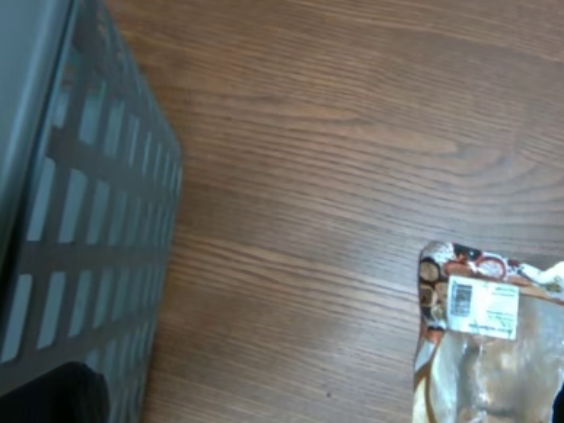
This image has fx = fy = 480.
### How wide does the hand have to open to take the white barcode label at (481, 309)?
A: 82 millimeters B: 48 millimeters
B

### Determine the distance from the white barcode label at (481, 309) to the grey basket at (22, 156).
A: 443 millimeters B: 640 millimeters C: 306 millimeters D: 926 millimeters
C

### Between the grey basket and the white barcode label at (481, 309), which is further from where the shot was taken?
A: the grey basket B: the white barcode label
B

